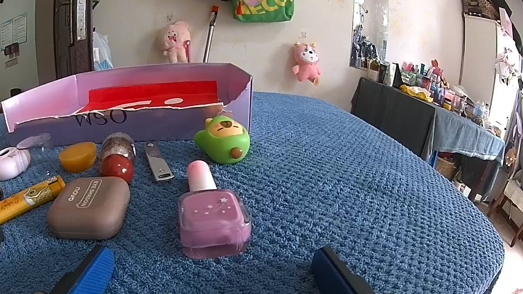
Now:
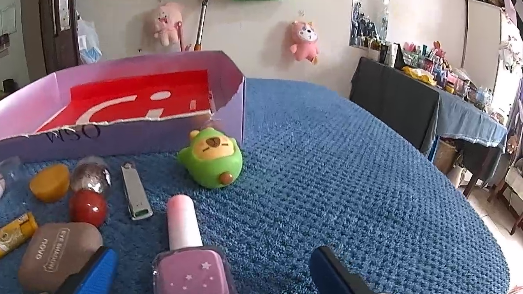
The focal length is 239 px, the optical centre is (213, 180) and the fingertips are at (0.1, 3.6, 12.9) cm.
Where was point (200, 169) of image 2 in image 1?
[215, 145]
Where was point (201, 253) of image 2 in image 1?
[219, 193]
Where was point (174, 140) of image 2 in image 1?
[190, 130]
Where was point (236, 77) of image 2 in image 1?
[244, 79]
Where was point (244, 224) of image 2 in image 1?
[252, 186]
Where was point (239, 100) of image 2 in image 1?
[247, 96]
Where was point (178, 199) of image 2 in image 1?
[197, 162]
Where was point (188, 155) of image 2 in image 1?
[204, 135]
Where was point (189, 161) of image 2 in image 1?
[204, 140]
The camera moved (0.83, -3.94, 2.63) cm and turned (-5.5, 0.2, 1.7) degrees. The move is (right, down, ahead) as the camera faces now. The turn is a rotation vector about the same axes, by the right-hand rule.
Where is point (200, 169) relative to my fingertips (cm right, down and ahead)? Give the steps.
Match in image 1: (215, 145)
Lens distortion: small
Without the rotation = (215, 145) rotated by (5.5, -0.2, -1.7) degrees = (213, 121)
Parallax in y = 121 − 169 = -48 px
Pixels from centre = 121 − 180 = -59 px
Depth = (focal length × move down − pixels from centre × move ahead) ÷ parallax = (239 × (-3.94) − (-59) × 2.63) ÷ (-48) = (-941.66 − (-155.17)) ÷ (-48) = -786.49 ÷ (-48) = 16.4 cm
Right of the camera = (x − centre x) × depth ÷ focal length = (200 − 213) × 16.4 ÷ 239 = -0.9 cm
Down from the camera = (y − centre y) × depth ÷ focal length = (169 − 180) × 16.4 ÷ 239 = -0.8 cm
Offset = (right, down, depth) − fingertips = (-0.9, -0.8, 16.4) − (0.1, 3.6, 12.9) = (-1.0, -4.4, 3.5) cm
If I closed now, would that point be between the fingertips? no
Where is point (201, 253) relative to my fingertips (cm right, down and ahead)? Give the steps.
Match in image 1: (219, 193)
Lens distortion: small
Without the rotation = (219, 193) rotated by (5.5, -0.2, -1.7) degrees = (218, 170)
Parallax in y = 170 − 253 = -83 px
Pixels from centre = 170 − 180 = -10 px
Depth = (focal length × move down − pixels from centre × move ahead) ÷ parallax = (239 × (-3.94) − (-10) × 2.63) ÷ (-83) = (-941.66 − (-26.3)) ÷ (-83) = -915.36 ÷ (-83) = 11.0 cm
Right of the camera = (x − centre x) × depth ÷ focal length = (201 − 213) × 11.0 ÷ 239 = -0.6 cm
Down from the camera = (y − centre y) × depth ÷ focal length = (253 − 180) × 11.0 ÷ 239 = 3.4 cm
Offset = (right, down, depth) − fingertips = (-0.6, 3.4, 11.0) − (0.1, 3.6, 12.9) = (-0.7, -0.2, -1.9) cm
If I closed now, would that point be between the fingertips? yes
